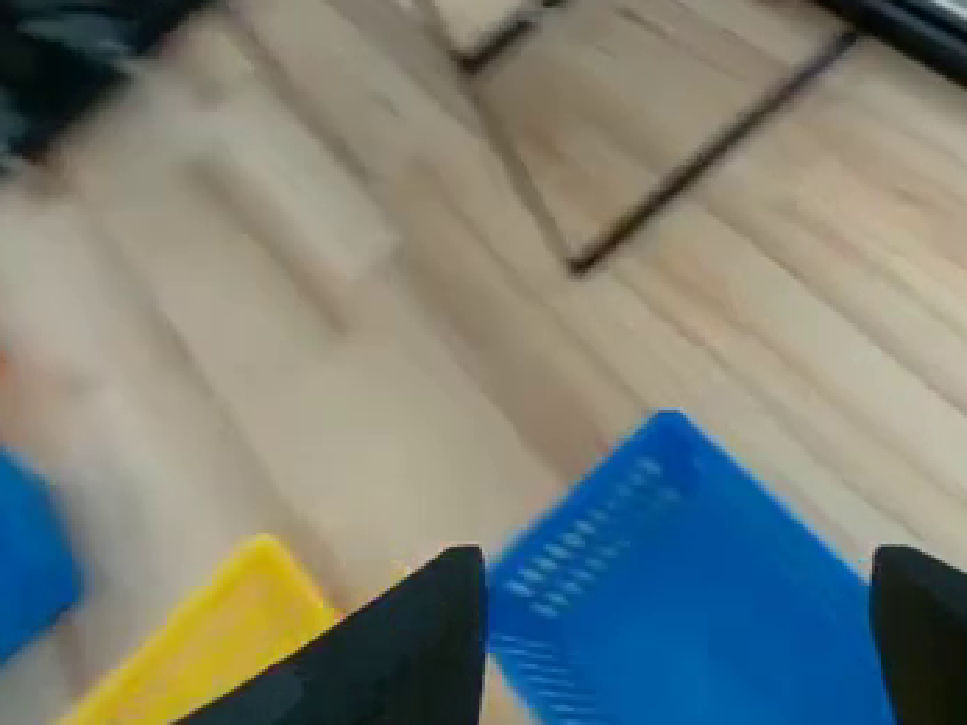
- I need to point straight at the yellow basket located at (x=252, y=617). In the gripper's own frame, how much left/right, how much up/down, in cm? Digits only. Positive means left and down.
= +16.5, +16.2
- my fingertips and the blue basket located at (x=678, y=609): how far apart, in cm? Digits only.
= 27.3
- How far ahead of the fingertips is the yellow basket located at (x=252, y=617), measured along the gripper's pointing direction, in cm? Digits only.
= 24.3
